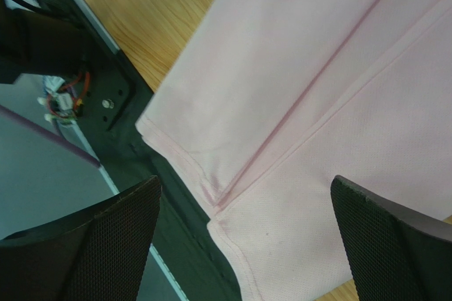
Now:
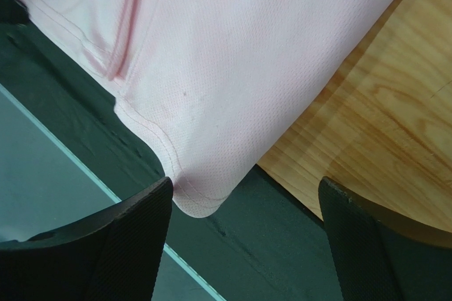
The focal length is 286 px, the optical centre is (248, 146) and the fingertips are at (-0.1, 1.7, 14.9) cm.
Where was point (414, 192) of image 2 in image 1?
out of view
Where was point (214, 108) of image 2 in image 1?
[291, 257]
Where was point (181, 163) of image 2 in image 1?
[257, 284]
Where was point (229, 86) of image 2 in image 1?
[306, 246]
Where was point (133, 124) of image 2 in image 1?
[220, 242]
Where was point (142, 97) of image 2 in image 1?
[233, 225]
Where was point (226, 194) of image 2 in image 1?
out of view
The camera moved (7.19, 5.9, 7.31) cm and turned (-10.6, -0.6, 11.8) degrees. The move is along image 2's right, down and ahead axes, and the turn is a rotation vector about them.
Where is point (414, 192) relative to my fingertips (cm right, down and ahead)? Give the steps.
Same point in image 1: out of view, so can't triangulate
Estimated depth ≈ 13.3 cm
Right of the camera = (x - centre x) · depth / focal length = (414 - 248) · 13.3 / 286 = 7.7 cm
Down from the camera = (y - centre y) · depth / focal length = (192 - 146) · 13.3 / 286 = 2.1 cm
From the fingertips = (right, down, depth) - fingertips = (7.7, 2.1, 13.3) - (-0.1, 1.7, 14.9) = (7.8, 0.4, -1.6) cm
Between the fingers? no
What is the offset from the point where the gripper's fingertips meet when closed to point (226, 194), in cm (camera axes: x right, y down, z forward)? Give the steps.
Same point in image 1: out of view, so can't triangulate
Estimated depth ≈ 15.6 cm
Right of the camera = (x - centre x) · depth / focal length = (226 - 248) · 15.6 / 286 = -1.2 cm
Down from the camera = (y - centre y) · depth / focal length = (194 - 146) · 15.6 / 286 = 2.6 cm
From the fingertips = (right, down, depth) - fingertips = (-1.2, 2.6, 15.6) - (-0.1, 1.7, 14.9) = (-1.1, 0.9, 0.7) cm
Between the fingers? maybe
